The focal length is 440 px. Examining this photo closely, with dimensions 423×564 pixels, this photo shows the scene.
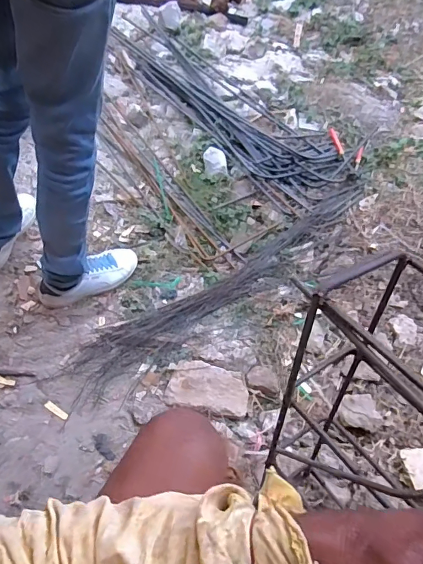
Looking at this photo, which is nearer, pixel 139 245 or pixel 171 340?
pixel 171 340

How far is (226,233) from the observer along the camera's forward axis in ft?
4.07

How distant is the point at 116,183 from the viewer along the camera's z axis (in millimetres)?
1331

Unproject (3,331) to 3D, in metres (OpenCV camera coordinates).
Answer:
(-0.482, 0.116, 0.995)

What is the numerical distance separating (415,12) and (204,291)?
168.5 cm

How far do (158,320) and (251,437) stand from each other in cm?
35.1

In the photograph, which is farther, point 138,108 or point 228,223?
point 138,108

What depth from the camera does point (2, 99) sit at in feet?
2.73

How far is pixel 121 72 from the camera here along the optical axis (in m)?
1.63

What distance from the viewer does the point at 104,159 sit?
138.7 cm

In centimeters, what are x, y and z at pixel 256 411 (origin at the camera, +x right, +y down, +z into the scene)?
(10.0, 28.6, 95.4)

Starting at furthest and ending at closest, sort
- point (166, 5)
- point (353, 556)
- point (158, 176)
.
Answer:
point (166, 5)
point (158, 176)
point (353, 556)

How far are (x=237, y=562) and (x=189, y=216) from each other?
1.11m

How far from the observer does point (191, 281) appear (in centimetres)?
115.6

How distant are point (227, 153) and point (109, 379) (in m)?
0.79

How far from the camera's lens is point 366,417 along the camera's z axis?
3.070 feet

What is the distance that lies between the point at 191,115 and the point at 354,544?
4.787 ft

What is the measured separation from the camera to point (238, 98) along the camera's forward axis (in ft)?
5.15

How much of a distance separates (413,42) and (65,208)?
1690mm

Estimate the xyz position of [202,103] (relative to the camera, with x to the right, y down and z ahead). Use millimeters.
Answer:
(-30, -605, 1516)

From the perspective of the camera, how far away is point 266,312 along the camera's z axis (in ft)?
3.63

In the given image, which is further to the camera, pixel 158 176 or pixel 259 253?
pixel 158 176

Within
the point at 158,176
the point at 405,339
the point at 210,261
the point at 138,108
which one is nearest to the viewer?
the point at 405,339
